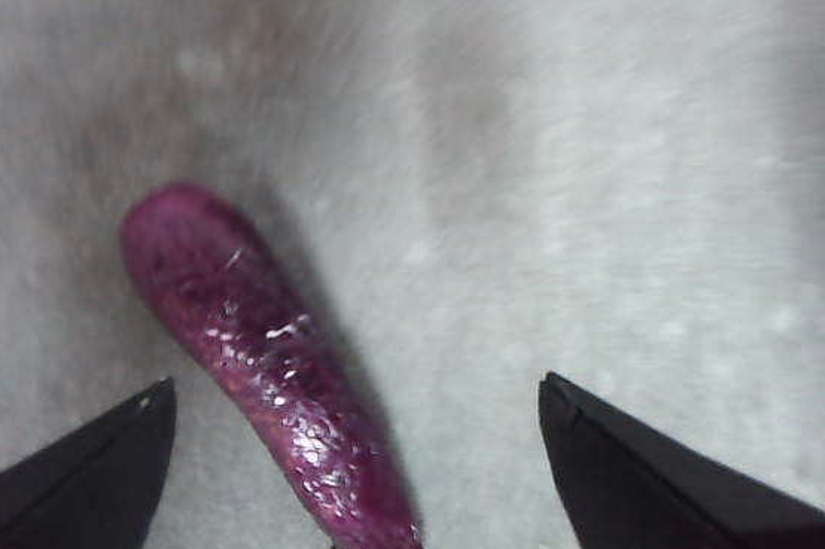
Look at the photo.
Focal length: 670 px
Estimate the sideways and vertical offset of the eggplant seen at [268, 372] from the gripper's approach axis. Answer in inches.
left 1.0 in, down 0.9 in
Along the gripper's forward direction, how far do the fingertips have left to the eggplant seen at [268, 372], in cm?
approx. 5.1 cm
